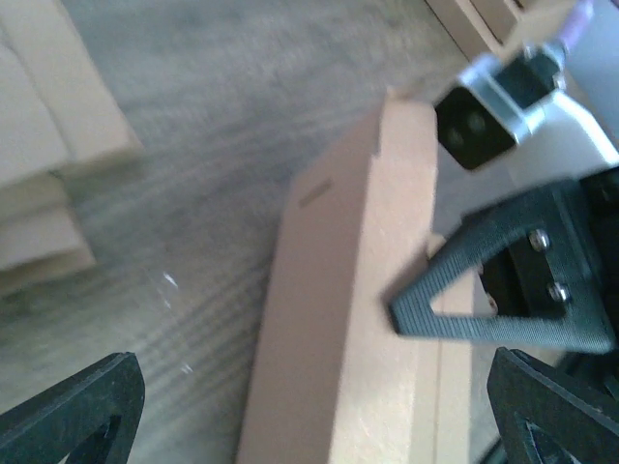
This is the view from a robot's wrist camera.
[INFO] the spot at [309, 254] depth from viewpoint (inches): 8.2
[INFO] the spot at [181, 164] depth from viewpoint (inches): 11.9
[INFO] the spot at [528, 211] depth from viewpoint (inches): 5.7
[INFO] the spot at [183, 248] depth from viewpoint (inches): 11.2
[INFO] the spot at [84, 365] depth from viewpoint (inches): 9.5
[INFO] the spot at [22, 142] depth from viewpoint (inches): 9.9
